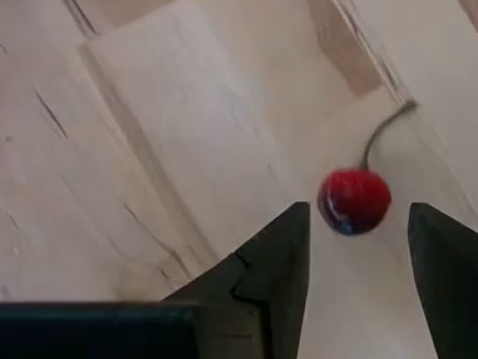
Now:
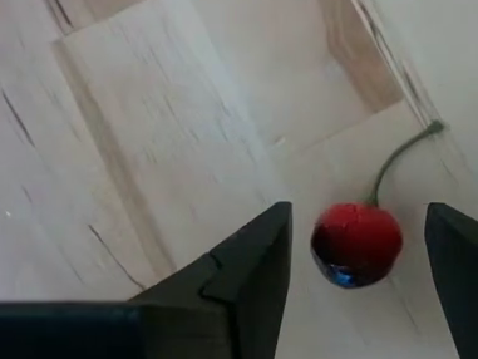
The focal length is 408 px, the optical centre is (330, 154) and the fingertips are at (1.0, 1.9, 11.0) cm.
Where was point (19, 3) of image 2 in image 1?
[45, 12]
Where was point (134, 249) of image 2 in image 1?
[165, 221]
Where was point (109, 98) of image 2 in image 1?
[133, 94]
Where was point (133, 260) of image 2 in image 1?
[164, 230]
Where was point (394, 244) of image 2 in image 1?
[384, 200]
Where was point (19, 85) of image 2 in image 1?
[50, 86]
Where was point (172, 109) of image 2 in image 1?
[190, 103]
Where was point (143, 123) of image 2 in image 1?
[165, 116]
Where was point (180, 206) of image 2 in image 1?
[202, 185]
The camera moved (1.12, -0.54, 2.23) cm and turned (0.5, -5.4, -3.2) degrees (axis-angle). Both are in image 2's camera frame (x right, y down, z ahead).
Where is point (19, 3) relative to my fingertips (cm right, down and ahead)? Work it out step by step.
Match in image 1: (45, 12)
Lens distortion: small
Corrected for the turn = (45, 12) rotated by (-0.5, 5.4, 3.2) degrees = (107, 10)
Disparity in x = 107 - 19 = 88 px
Pixels from centre = 107 - 330 = -223 px
Depth = (focal length · move right - pixels from centre · move ahead) / disparity = (408 · 1.12 - (-223) · 2.23) / 88 = (456.96 - (-497.29)) / 88 = 954.25 / 88 = 10.8 cm
Right of the camera ≈ -8.4 cm
Down from the camera ≈ -4.1 cm
From the fingertips = (right, down, depth) - fingertips = (-8.4, -4.1, 10.8) - (1.0, 1.9, 11.0) = (-9.4, -6.0, -0.2) cm
If I closed now, would that point be between the fingertips? no
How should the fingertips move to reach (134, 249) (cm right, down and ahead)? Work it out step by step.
Match in image 1: (165, 221)
Lens distortion: small
Corrected for the turn = (165, 221) rotated by (-0.5, 5.4, 3.2) degrees = (205, 214)
Disparity in x = 205 - 134 = 71 px
Pixels from centre = 205 - 330 = -125 px
Depth = (focal length · move right - pixels from centre · move ahead) / disparity = (408 · 1.12 - (-125) · 2.23) / 71 = (456.96 - (-278.75)) / 71 = 735.71 / 71 = 10.4 cm
Right of the camera = (x - centre x) · depth / focal length = (134 - 330) · 10.4 / 408 = -5.0 cm
Down from the camera = (y - centre y) · depth / focal length = (249 - 154) · 10.4 / 408 = 2.4 cm
From the fingertips = (right, down, depth) - fingertips = (-5.0, 2.4, 10.4) - (1.0, 1.9, 11.0) = (-6.0, 0.5, -0.6) cm
If I closed now, would that point be between the fingertips? no
